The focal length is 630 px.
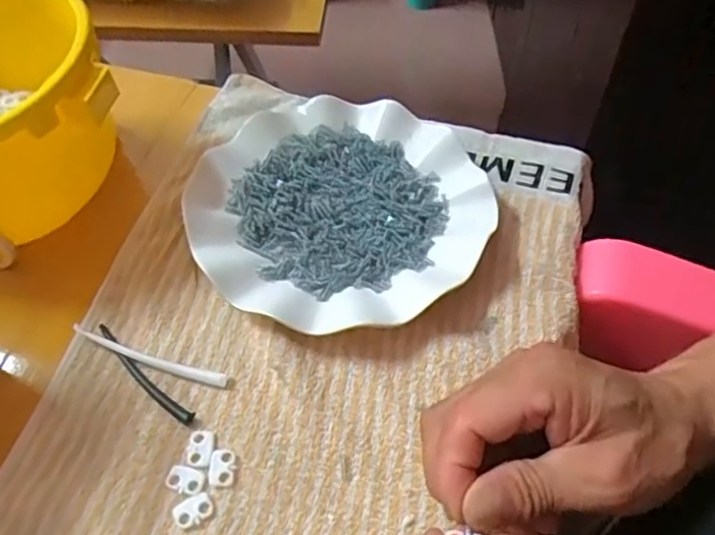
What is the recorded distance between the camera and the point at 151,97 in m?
0.485

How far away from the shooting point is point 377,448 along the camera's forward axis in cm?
32.2

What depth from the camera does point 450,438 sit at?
10.18 inches

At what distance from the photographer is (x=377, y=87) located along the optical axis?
1.354m

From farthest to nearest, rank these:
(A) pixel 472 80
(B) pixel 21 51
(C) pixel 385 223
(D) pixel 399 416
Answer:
1. (A) pixel 472 80
2. (B) pixel 21 51
3. (C) pixel 385 223
4. (D) pixel 399 416

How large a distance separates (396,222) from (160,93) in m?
0.228

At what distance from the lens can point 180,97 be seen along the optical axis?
0.491 m

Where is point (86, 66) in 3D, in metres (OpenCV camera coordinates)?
(-0.156, -0.115, 0.362)

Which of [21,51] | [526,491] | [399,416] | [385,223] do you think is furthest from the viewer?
[21,51]

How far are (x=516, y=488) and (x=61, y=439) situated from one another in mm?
229

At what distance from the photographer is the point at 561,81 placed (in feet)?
3.481

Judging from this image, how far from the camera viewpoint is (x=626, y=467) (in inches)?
9.64

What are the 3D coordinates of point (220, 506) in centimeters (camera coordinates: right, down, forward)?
(-6.7, 11.6, 30.6)

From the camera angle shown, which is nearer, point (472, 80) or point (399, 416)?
point (399, 416)

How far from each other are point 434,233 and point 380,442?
0.133 m

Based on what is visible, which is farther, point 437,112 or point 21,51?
point 437,112

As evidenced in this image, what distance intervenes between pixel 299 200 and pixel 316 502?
0.607 ft

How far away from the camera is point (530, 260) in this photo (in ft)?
1.273

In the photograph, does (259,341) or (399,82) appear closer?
(259,341)

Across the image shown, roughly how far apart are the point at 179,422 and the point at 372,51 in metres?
1.130

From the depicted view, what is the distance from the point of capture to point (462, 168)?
40.9 cm

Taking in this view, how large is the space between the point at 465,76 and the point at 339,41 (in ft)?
0.894

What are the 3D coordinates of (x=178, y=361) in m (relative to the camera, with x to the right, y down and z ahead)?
(-0.099, 0.052, 0.350)
